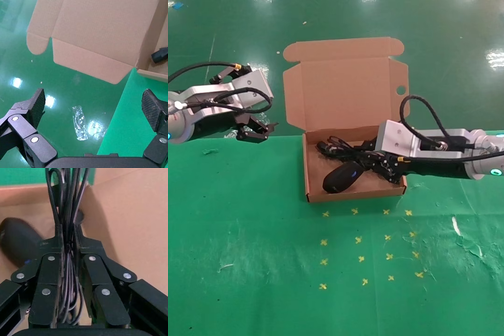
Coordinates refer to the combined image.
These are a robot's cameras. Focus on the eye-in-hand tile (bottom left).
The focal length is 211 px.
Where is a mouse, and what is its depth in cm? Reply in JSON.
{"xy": [17, 240], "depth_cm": 30.1}
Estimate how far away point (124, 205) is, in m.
0.35
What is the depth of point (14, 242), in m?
0.30
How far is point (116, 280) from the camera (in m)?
0.10
